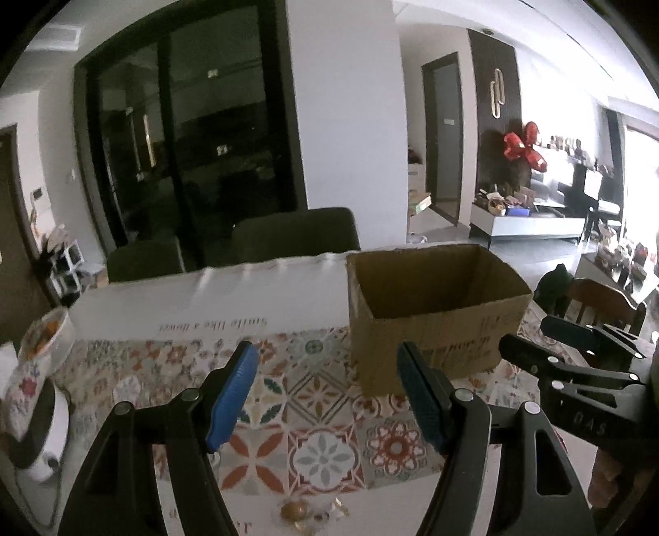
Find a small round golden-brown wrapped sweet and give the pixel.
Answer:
(294, 511)

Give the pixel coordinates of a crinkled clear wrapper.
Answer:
(334, 513)

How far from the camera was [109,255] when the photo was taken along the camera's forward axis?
2.185ft

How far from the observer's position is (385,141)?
1206mm

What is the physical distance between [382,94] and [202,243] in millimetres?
1419

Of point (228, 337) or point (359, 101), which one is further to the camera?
point (359, 101)

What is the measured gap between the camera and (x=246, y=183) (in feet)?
4.426

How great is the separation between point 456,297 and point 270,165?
4.105 feet

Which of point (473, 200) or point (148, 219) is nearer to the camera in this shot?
point (148, 219)

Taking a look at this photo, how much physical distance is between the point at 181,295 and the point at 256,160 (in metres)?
1.006

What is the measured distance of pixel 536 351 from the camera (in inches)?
4.23

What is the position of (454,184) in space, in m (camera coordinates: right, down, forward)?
(1.625, -1.215, 2.751)

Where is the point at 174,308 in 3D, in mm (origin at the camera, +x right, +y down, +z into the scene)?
(-372, 69, 540)

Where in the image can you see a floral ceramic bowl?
(45, 337)

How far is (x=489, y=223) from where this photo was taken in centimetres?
194.0

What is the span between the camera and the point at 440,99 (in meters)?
2.434

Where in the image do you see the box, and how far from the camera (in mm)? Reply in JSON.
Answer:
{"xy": [437, 330], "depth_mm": 251}

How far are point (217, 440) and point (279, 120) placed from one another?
4.801ft

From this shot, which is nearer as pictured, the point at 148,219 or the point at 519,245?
the point at 148,219

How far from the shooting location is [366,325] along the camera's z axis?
0.253 metres

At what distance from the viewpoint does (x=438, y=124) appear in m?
2.690
